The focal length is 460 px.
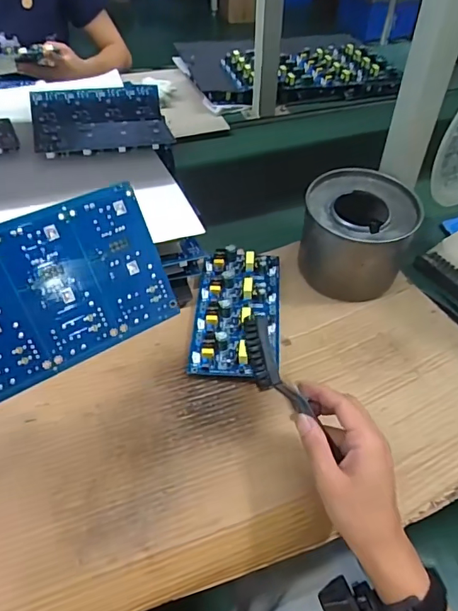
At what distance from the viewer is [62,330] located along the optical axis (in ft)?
1.044

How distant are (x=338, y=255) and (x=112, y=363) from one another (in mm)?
296

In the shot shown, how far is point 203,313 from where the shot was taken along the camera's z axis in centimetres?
57.2

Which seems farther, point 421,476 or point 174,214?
point 174,214

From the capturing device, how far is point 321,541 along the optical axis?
1.446 feet

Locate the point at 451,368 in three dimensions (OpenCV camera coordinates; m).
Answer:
(0.257, 0.073, 0.528)

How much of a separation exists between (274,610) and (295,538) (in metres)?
0.161

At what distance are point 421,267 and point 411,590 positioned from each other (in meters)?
0.431

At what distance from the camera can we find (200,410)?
505mm

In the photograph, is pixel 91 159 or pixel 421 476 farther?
pixel 91 159

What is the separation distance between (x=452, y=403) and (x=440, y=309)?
0.150 metres

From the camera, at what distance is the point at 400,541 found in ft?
1.195

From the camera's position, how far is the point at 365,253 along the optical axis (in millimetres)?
543

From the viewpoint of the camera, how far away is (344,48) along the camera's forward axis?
1.194 metres

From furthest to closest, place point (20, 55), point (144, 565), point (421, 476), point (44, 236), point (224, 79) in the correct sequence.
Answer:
point (224, 79), point (20, 55), point (421, 476), point (144, 565), point (44, 236)

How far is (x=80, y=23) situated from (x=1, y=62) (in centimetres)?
30.4

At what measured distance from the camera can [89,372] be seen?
52.9 cm

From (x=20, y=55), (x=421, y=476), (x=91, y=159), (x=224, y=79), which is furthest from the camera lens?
(x=224, y=79)

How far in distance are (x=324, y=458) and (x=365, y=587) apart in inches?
4.84

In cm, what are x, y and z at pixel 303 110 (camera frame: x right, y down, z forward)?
(16.2, -42.1, 101.4)

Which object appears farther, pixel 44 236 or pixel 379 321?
pixel 379 321

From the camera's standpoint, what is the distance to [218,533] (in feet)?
1.380

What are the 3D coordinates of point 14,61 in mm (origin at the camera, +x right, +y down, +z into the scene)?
(-417, -474, 929)
